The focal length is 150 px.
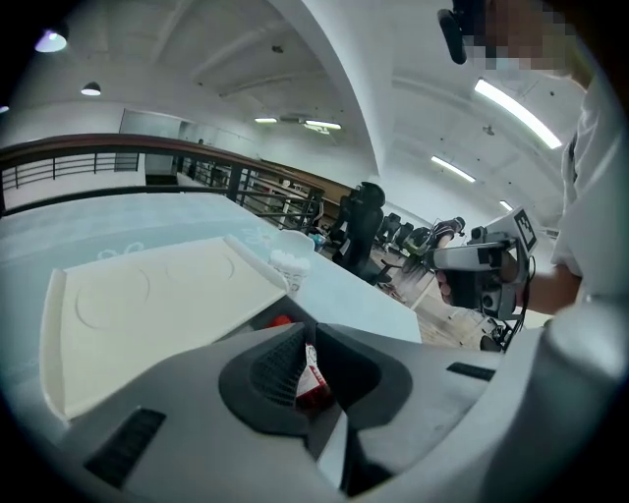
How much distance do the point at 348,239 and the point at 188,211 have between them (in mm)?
1193

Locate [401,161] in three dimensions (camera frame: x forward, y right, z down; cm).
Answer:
(386.2, 276.9, -282.5)

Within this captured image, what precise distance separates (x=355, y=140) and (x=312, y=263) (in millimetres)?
5607

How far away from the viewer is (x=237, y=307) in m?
0.13

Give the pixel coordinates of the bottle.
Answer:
[313,378]

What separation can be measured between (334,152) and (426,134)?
303.8 cm

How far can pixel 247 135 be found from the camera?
17.033ft

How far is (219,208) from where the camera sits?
1.720ft

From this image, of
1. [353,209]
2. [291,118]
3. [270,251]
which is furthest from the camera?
[291,118]

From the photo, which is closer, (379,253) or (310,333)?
(310,333)

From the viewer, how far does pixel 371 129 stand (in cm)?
198.8

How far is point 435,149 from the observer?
9.173 feet

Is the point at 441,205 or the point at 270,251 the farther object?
the point at 441,205

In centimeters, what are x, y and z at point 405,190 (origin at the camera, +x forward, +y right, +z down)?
(406.5, 290.2, -193.3)

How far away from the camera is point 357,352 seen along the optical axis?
2.69 inches

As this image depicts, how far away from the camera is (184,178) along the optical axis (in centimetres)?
354.8

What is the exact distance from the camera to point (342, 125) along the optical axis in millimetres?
3886

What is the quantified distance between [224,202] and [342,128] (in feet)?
17.52
